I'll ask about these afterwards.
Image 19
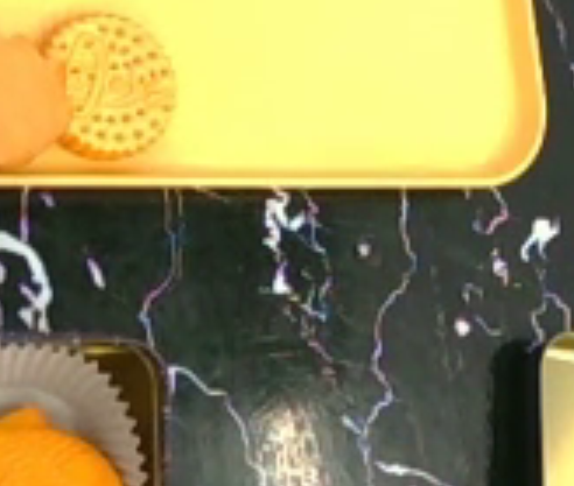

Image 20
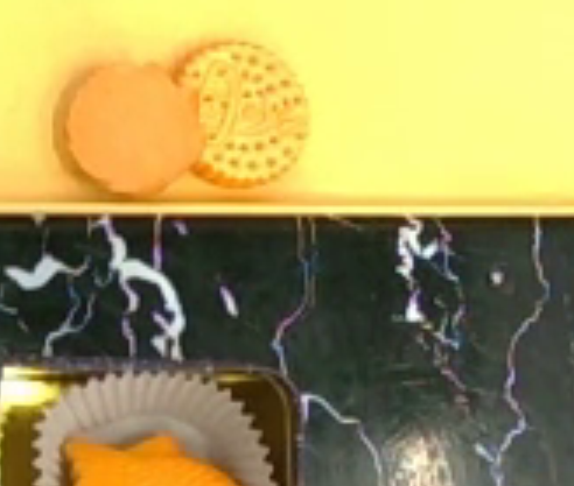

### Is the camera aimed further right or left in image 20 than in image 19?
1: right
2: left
2

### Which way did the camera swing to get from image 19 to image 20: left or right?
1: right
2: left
2

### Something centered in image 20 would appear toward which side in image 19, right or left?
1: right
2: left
2

